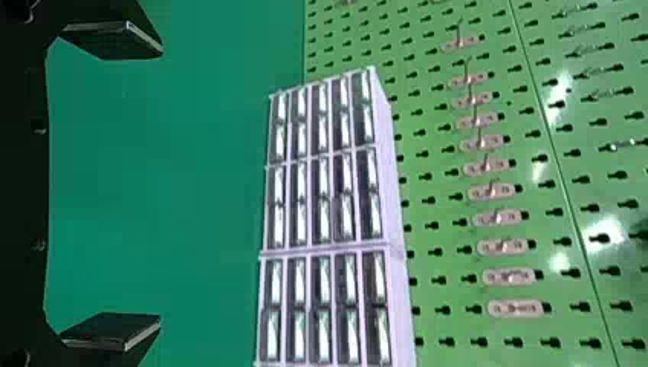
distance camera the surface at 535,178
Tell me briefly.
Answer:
57.3 cm from the camera.
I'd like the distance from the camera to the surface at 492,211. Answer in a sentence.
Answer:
It's roughly 58.2 cm from the lens.
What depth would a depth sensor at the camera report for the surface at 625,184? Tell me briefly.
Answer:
51.9 cm or so.
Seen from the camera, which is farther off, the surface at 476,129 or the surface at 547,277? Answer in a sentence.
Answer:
The more distant is the surface at 476,129.
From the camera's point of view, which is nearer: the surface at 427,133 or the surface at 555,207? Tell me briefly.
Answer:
Looks like the surface at 555,207.
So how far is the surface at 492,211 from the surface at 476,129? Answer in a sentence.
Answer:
I get 16.9 cm.
